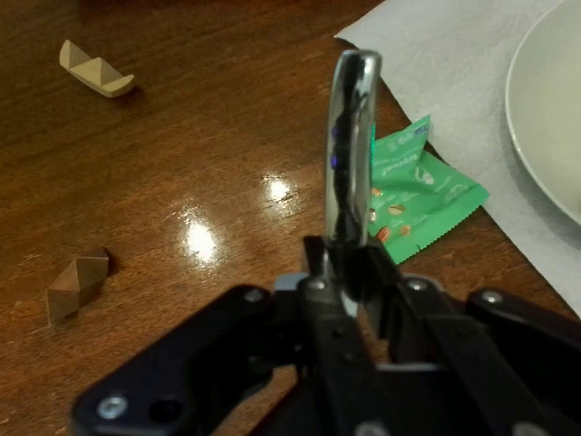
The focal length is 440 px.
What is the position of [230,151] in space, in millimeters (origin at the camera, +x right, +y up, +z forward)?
(-50, 55, 365)

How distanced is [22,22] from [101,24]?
0.267 ft

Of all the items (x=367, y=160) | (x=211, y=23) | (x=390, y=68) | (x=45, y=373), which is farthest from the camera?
(x=211, y=23)

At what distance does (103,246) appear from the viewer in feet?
1.15

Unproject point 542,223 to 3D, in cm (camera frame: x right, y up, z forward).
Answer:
(18.1, -0.4, 33.5)

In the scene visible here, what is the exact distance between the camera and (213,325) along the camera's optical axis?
106mm

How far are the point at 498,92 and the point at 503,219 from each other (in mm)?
103

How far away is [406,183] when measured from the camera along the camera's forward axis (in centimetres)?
32.5

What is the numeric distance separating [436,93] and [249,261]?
20.1 cm

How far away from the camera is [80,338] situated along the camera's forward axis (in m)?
0.33

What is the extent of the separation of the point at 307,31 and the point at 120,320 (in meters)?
0.29

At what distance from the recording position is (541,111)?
347 mm

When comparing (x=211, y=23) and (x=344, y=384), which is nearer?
(x=344, y=384)

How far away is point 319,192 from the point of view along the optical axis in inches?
13.90

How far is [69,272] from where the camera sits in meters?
0.33

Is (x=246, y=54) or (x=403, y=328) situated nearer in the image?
(x=403, y=328)

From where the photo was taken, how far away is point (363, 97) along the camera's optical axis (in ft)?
0.47

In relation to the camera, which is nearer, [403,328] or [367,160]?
[403,328]

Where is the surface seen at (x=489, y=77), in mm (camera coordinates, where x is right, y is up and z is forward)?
(158, 112, 367)

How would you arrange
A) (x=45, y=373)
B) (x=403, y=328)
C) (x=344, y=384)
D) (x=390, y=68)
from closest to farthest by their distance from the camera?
(x=344, y=384) < (x=403, y=328) < (x=45, y=373) < (x=390, y=68)

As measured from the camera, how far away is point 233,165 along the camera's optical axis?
1.188ft

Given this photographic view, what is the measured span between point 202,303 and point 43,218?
0.508 ft

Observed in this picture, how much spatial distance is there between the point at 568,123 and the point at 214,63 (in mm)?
284
